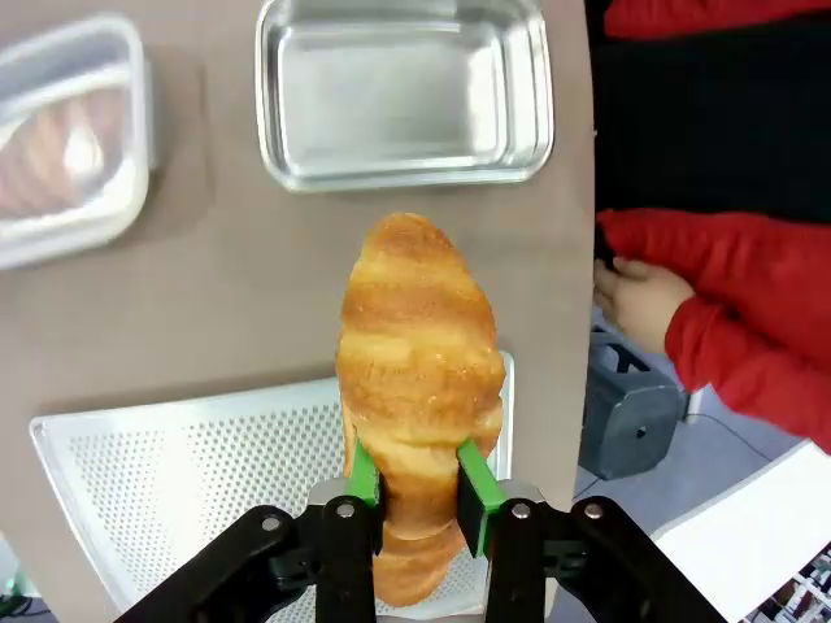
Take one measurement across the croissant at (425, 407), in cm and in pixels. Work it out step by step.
Actual size: about 4.7 cm
Endpoints: (342, 414), (500, 402)
Size in pixels = sqrt((500 - 342)^2 + (414 - 402)^2) = 158 px
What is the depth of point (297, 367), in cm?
33.9
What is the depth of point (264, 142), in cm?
24.2
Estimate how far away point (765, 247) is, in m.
0.30
